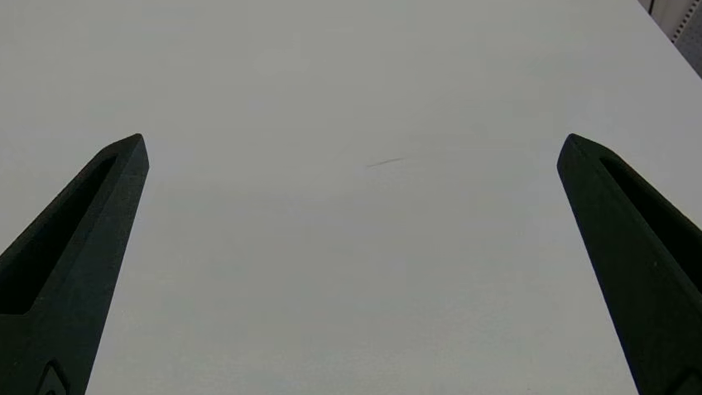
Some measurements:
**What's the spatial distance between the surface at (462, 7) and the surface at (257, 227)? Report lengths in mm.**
~290 millimetres

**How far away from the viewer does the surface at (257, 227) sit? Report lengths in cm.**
28.0 centimetres or so.

